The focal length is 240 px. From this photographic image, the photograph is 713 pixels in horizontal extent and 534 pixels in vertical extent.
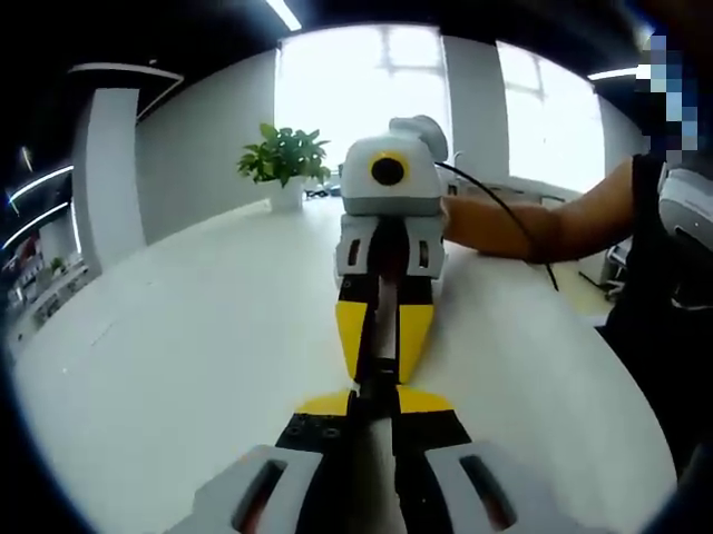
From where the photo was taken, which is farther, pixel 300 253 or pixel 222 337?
pixel 300 253

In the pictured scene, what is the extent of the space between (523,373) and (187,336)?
0.891ft

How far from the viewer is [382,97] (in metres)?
1.779

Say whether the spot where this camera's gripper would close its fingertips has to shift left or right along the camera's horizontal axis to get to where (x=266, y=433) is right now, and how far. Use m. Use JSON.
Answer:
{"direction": "left", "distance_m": 0.050}

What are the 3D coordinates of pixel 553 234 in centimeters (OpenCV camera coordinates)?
(27.0, -6.3, 25.8)

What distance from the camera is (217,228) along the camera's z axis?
62.6cm

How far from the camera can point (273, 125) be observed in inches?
75.11

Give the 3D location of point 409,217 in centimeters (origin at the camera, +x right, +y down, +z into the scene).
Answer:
(3.8, -5.3, 20.1)

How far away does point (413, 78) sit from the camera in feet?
5.416

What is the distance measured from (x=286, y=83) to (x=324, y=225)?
7.869 feet

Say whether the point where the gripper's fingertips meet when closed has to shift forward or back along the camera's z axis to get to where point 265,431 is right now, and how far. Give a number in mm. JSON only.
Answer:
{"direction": "back", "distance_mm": 27}

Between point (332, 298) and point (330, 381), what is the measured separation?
10.2 cm

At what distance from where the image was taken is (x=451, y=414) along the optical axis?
74 millimetres

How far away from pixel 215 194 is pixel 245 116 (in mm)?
963

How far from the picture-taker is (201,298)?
230mm

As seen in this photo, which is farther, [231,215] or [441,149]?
[231,215]

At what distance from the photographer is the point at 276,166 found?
673 mm

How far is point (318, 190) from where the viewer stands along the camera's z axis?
1210 millimetres

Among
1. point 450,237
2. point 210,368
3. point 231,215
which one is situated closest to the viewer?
point 210,368

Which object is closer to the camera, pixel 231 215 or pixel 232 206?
pixel 231 215

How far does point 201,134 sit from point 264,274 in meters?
2.982

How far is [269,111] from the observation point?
1.840 m

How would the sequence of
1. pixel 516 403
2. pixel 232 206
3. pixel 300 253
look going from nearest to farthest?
pixel 516 403
pixel 300 253
pixel 232 206

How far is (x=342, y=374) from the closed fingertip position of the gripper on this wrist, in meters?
0.020

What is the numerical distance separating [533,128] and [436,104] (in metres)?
1.057

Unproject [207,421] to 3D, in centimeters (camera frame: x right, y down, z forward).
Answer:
(-9.3, 8.4, 9.6)

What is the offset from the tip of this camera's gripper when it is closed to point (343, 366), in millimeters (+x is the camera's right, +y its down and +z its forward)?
(-12, 6, 19)
